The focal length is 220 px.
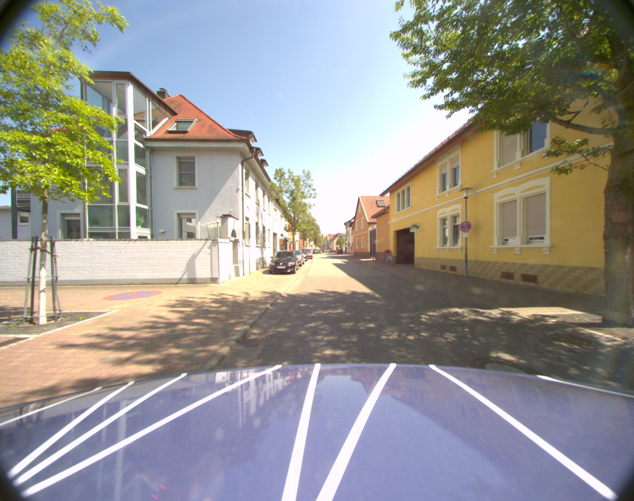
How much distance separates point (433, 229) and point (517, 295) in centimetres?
816

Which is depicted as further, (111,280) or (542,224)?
(111,280)

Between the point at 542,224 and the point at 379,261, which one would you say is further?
the point at 379,261

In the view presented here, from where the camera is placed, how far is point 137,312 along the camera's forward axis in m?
5.88

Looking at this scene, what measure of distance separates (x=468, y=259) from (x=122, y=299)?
1482cm

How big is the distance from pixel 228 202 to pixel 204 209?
134 cm

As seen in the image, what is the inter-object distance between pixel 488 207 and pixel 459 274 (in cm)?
383

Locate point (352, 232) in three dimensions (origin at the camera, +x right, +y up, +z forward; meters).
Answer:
(7.11, 4.19, 45.75)

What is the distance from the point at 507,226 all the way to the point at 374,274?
663 cm

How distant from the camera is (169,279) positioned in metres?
9.44

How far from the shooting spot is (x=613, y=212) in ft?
13.8

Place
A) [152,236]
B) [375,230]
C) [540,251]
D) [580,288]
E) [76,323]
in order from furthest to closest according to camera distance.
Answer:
[375,230], [152,236], [540,251], [580,288], [76,323]

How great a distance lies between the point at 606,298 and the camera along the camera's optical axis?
4261 mm

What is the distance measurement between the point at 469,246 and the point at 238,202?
1244 centimetres

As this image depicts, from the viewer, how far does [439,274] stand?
12.4 metres

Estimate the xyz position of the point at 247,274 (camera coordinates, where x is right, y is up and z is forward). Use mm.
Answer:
(-4282, -1323, 13428)

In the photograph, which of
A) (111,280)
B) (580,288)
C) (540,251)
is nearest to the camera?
(580,288)

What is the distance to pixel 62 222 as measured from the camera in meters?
12.1

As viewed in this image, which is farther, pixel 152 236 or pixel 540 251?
pixel 152 236

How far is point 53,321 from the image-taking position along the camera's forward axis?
5161 millimetres

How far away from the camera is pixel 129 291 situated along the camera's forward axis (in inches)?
343

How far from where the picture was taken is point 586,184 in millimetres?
6589

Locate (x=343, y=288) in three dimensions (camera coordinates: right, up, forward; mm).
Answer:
(1016, -1438, 8969)
